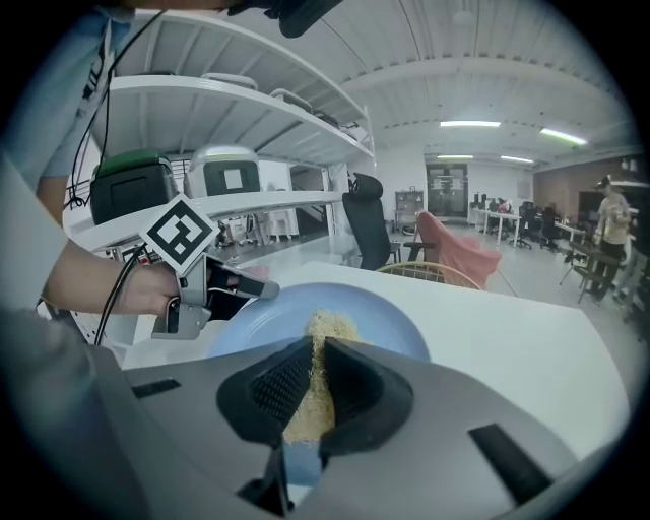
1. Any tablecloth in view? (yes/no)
No.
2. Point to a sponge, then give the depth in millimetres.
column 327, row 331, 114mm
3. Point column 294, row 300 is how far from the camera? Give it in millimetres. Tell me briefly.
The estimated depth of point column 294, row 300 from the camera is 247mm.
